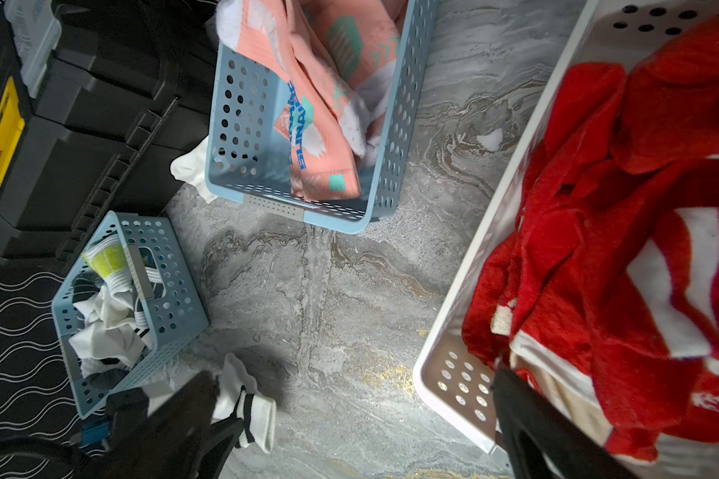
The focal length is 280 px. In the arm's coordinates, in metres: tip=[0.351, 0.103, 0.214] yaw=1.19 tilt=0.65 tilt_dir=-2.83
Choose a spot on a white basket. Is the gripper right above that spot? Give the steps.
White basket: at (453, 377)
Spot straight below the gripper: (451, 287)
Error right in the image ≈ 0.008 m
Error up in the image ≈ -0.060 m
Image right, in the arm's axes = (cos(yaw), sin(yaw)) = (cos(1.19), sin(1.19)) = (0.372, 0.928)
Image up, in the arm's axes = (-sin(yaw), cos(yaw)) = (-0.928, 0.372)
Move = error right · image right + error up · image up = 0.008 · (0.372, 0.928) + (-0.060) · (-0.928, 0.372) = (0.059, -0.015) m
Goal = tip + move = (0.351, 0.103) + (0.059, -0.015) = (0.410, 0.088) m
Distance to move = √(0.059² + (-0.015)²) = 0.061 m
Lined up (within 0.02 m)? 0.061 ≥ 0.02, so no
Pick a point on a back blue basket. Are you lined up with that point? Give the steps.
Back blue basket: at (248, 167)
Spot straight below the gripper: (451, 287)
Error right in the image ≈ -0.240 m
Error up in the image ≈ 0.126 m
Image right, in the arm's axes = (cos(yaw), sin(yaw)) = (cos(1.19), sin(1.19)) = (0.372, 0.928)
Image up, in the arm's axes = (-sin(yaw), cos(yaw)) = (-0.928, 0.372)
Move = error right · image right + error up · image up = -0.240 · (0.372, 0.928) + 0.126 · (-0.928, 0.372) = (-0.206, -0.176) m
Goal = tip + move = (0.351, 0.103) + (-0.206, -0.176) = (0.145, -0.073) m
Distance to move = √((-0.206)² + (-0.176)²) = 0.271 m
Lined up (within 0.02 m)? 0.271 ≥ 0.02, so no
